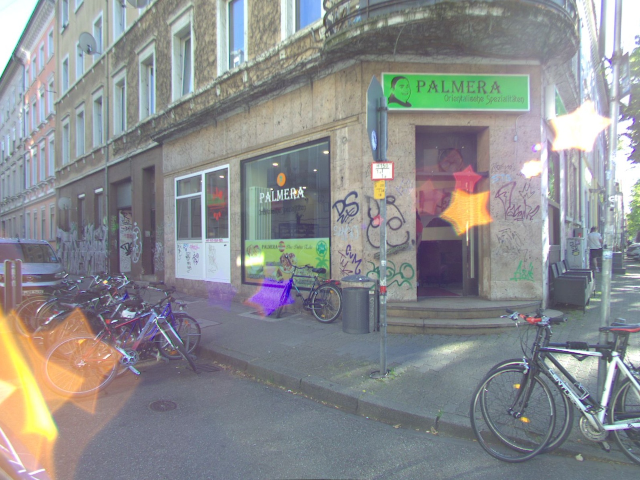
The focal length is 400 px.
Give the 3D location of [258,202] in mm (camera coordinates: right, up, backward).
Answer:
(-1414, 840, -9126)

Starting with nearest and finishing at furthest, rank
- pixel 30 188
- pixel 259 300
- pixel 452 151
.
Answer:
pixel 452 151 → pixel 259 300 → pixel 30 188

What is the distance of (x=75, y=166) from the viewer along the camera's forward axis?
1872 cm

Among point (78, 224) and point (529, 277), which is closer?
point (529, 277)

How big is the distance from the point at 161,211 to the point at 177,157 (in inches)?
77.7

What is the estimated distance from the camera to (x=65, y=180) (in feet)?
66.7

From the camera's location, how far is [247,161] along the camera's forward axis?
29.2 ft

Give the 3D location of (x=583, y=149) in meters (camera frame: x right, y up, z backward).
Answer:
(8.86, 2.97, -13.41)

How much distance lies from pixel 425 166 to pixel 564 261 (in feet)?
13.9

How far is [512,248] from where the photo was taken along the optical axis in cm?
672

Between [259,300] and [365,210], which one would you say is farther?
[259,300]

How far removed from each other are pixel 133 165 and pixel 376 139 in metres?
11.9

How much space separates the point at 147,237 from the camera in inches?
530

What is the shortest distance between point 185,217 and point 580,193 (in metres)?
12.8

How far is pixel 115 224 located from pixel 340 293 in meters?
12.3

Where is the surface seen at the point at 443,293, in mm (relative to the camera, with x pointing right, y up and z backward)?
(2388, -998, -7747)

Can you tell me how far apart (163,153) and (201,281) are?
4.20 m

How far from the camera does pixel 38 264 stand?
9.82 m

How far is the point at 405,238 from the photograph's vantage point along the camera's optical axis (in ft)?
21.7

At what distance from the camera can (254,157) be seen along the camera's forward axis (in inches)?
345

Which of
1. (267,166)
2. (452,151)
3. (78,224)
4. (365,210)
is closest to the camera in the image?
(365,210)

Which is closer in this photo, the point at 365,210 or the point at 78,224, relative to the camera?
the point at 365,210

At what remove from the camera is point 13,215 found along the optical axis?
102 feet
